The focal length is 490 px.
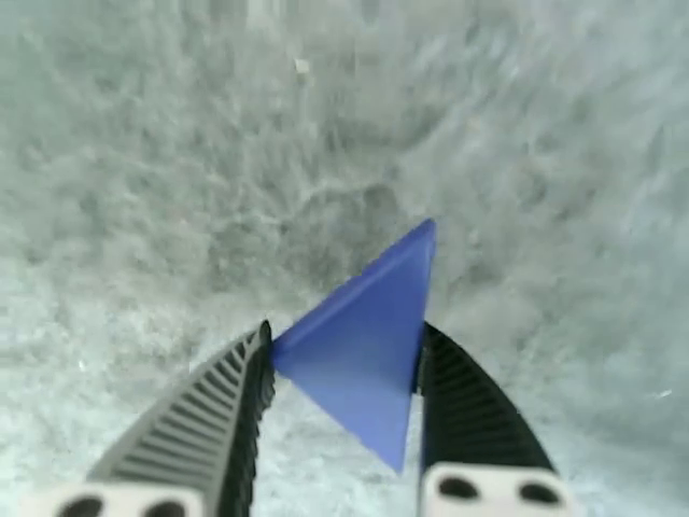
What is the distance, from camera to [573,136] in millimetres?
122

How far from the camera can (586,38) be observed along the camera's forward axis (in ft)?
0.363

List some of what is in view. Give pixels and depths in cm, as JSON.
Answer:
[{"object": "dark blue triangle", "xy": [361, 345], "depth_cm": 11.6}]

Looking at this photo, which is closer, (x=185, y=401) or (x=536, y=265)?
(x=185, y=401)

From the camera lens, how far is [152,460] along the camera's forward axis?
79mm

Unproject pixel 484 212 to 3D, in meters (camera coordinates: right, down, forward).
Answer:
(0.040, -0.011, 0.131)

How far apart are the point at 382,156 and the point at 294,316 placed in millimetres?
53

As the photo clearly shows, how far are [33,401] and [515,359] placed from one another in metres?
0.154

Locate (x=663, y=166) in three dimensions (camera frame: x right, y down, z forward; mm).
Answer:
(86, -22, 127)

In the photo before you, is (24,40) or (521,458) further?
(24,40)

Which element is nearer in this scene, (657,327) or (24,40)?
(24,40)

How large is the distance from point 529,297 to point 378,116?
2.79 inches

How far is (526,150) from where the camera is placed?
12.4 cm

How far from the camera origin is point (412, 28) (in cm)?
11.0

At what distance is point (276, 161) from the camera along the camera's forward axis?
0.403 ft

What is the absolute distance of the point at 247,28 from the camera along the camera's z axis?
0.108m

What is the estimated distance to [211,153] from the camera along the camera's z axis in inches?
4.82

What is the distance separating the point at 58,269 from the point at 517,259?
0.421ft
